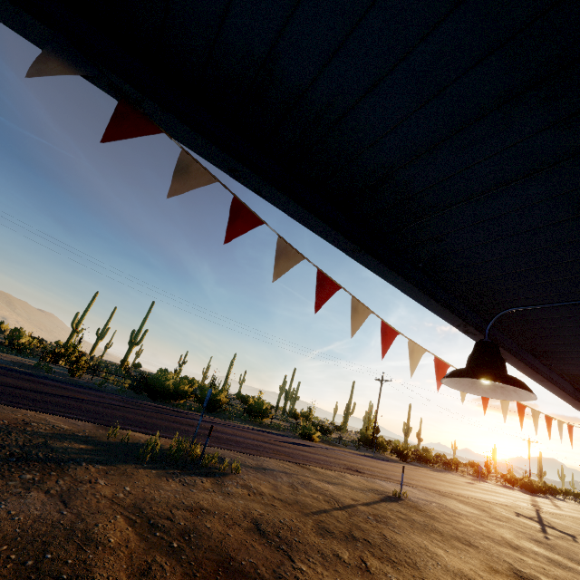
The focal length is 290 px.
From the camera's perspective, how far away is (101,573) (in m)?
3.03

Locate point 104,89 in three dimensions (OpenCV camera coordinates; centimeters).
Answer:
(-143, -155, 224)

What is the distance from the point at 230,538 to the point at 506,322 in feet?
17.7

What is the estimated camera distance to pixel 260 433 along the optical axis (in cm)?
1730

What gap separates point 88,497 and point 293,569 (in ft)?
10.6

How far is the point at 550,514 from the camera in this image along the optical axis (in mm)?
22000

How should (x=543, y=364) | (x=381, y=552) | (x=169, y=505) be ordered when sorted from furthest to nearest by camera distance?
(x=381, y=552), (x=543, y=364), (x=169, y=505)

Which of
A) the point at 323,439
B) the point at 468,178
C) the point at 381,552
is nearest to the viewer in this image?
the point at 468,178

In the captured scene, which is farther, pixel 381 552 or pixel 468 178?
pixel 381 552

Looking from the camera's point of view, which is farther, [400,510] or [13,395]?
[400,510]

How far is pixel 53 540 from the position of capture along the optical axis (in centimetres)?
330

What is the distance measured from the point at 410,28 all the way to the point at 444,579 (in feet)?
27.3

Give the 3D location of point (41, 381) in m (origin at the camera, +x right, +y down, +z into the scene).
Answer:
(-10.84, 3.97, 12.63)

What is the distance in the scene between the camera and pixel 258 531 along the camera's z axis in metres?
5.04

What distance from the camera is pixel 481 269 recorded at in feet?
11.2

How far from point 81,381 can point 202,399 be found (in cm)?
730

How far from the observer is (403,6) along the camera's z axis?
5.14 feet

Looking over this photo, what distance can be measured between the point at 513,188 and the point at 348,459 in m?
18.6

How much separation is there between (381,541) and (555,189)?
7.41 meters

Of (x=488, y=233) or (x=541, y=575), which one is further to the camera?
(x=541, y=575)

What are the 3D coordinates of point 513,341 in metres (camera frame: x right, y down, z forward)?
(3.79, 0.87, 4.92)

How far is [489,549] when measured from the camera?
322 inches

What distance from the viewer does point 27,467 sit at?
4.74 metres
